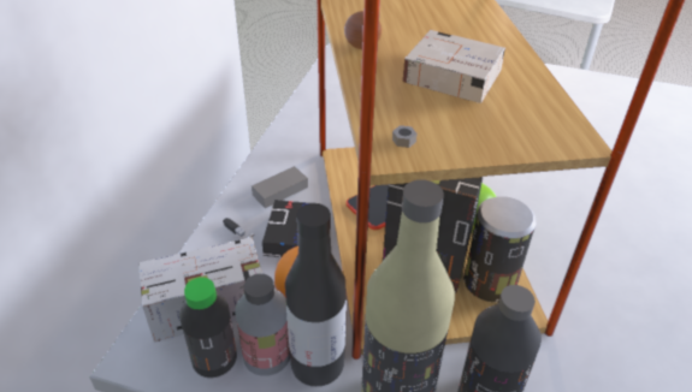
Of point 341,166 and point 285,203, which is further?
point 341,166

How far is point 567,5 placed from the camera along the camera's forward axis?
6.152 ft

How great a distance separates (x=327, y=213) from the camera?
0.527 meters

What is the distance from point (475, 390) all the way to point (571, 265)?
0.539 feet

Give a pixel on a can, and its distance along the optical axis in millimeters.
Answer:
(498,247), 662 millimeters

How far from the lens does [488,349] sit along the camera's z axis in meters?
0.554

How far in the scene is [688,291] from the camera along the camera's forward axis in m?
0.761

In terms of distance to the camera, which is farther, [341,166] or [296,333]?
[341,166]

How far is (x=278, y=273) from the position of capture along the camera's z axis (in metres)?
0.703

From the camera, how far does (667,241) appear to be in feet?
2.711

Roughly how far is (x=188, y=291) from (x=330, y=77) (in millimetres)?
637

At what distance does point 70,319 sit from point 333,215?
0.520m

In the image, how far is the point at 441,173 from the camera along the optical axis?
517mm

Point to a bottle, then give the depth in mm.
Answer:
(315,302), 564 mm

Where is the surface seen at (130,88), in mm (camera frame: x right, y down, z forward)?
(-376, -188, 1038)

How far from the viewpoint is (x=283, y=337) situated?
0.640m

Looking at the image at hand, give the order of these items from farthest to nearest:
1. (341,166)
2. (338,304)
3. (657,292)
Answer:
(341,166)
(657,292)
(338,304)

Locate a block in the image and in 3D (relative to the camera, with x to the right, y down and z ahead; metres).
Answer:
(279, 186), at (-0.096, -0.013, 0.869)

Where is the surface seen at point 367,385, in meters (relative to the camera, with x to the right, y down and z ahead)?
(0.021, 0.184, 0.590)

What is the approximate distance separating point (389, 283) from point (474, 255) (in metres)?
0.236
